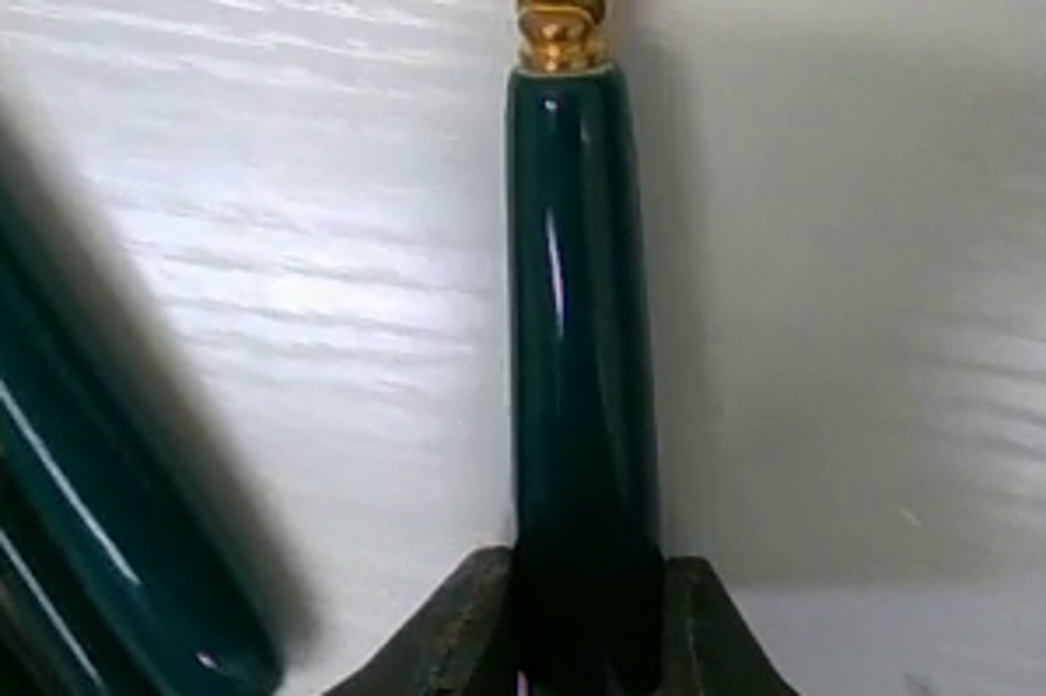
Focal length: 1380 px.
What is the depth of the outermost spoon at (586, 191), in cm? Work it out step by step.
Real size ~ 1.1 cm
Edges: (508, 193), (634, 191)
Size in pixels = sqrt((634 - 508)**2 + (193 - 191)**2) = 126 px
Distance from the camera = focal length * real size / size in pixels = 1380 * 1.1 / 126 = 12.0 cm
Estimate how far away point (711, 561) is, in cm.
15.1
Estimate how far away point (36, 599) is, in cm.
15.0
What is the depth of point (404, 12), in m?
0.124
